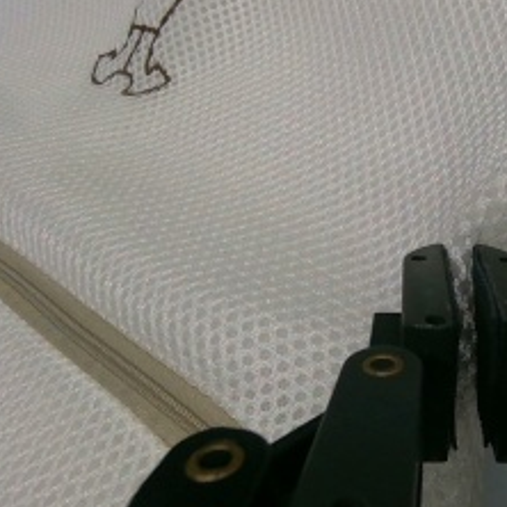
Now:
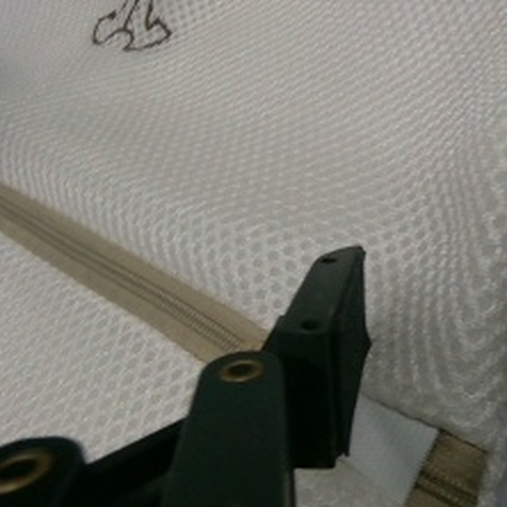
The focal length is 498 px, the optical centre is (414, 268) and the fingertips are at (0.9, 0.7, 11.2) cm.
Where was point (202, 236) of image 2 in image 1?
[178, 314]
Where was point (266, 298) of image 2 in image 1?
[238, 387]
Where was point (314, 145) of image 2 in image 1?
[302, 220]
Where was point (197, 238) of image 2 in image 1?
[174, 316]
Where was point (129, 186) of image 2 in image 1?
[111, 250]
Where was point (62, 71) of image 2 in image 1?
[58, 112]
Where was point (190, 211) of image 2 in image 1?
[169, 285]
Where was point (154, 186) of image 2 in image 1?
[136, 252]
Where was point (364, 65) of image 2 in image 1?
[361, 131]
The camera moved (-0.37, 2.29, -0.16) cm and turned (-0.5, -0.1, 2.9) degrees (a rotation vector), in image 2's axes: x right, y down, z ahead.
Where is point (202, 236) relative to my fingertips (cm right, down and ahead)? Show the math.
Match in image 1: (178, 314)
Lens distortion: small
Corrected for the turn = (178, 314) rotated by (0.5, 0.1, -2.9) degrees = (182, 321)
Parallax in y = 321 − 236 = 85 px
Pixels from centre = 321 − 268 = 53 px
Depth = (focal length × move down − pixels from centre × move ahead) / parallax = (498 × 2.29 − 53 × (-0.16)) / 85 = (1140.42 − (-8.48)) / 85 = 1148.9 / 85 = 13.5 cm
Right of the camera = (x − centre x) × depth / focal length = (202 − 414) × 13.5 / 498 = -5.7 cm
Down from the camera = (y − centre y) × depth / focal length = (236 − 268) × 13.5 / 498 = -0.9 cm
Offset = (right, down, depth) − fingertips = (-5.7, -0.9, 13.5) − (0.9, 0.7, 11.2) = (-6.6, -1.6, 2.3) cm
Would closing now pinch that exact spot? no
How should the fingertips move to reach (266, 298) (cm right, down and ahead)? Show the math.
Match in image 1: (238, 387)
Lens distortion: small
Corrected for the turn = (238, 387) rotated by (0.5, 0.1, -2.9) degrees = (245, 391)
Parallax in y = 391 − 298 = 93 px
Pixels from centre = 391 − 268 = 123 px
Depth = (focal length × move down − pixels from centre × move ahead) / parallax = (498 × 2.29 − 123 × (-0.16)) / 93 = (1140.42 − (-19.68)) / 93 = 1160.1 / 93 = 12.5 cm
Right of the camera = (x − centre x) × depth / focal length = (266 − 414) × 12.5 / 498 = -3.7 cm
Down from the camera = (y − centre y) × depth / focal length = (298 − 268) × 12.5 / 498 = 0.8 cm
Offset = (right, down, depth) − fingertips = (-3.7, 0.8, 12.5) − (0.9, 0.7, 11.2) = (-4.6, 0.1, 1.3) cm
Would closing now pinch that exact spot? maybe
